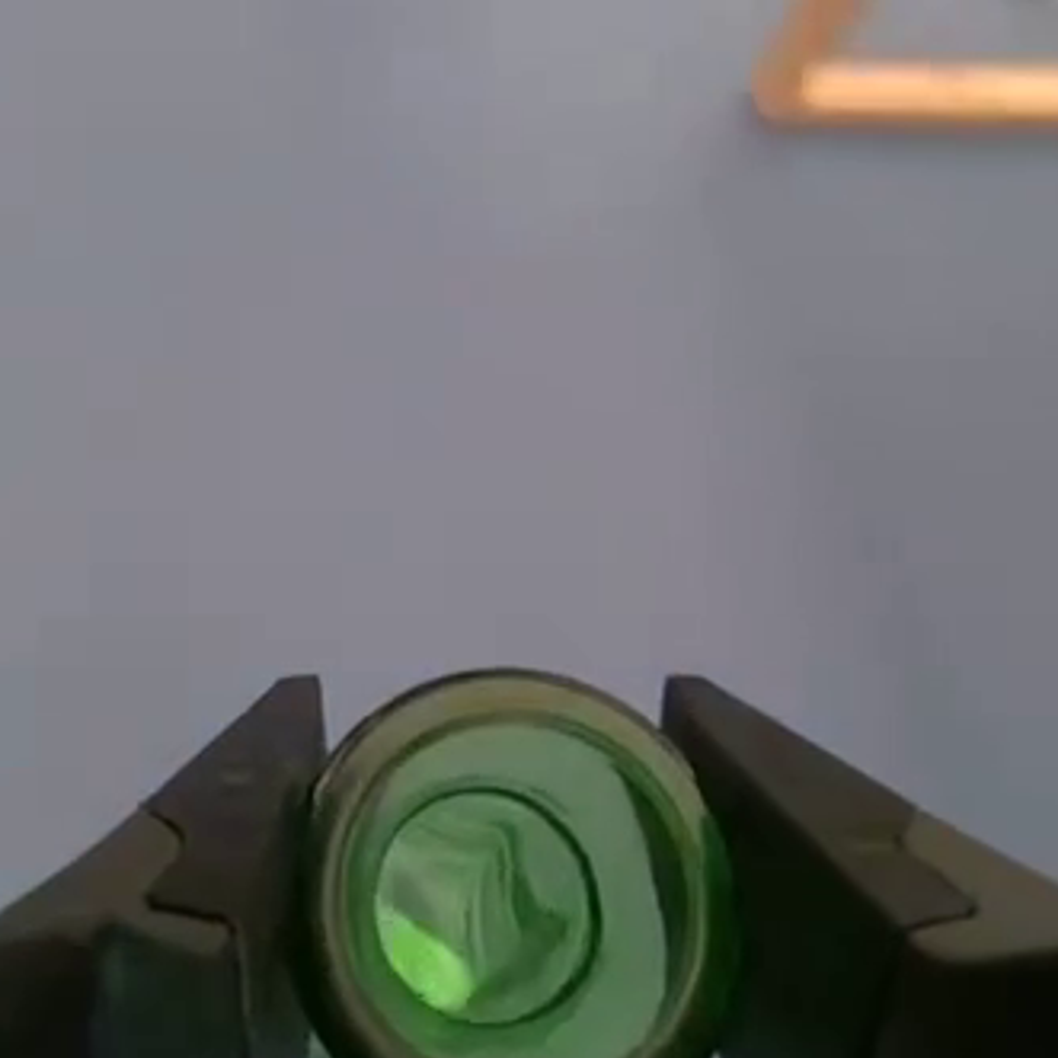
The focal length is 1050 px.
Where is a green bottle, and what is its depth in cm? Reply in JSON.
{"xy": [516, 973], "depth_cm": 8.5}
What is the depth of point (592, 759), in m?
0.09
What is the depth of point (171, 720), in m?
0.25
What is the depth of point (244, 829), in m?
0.07
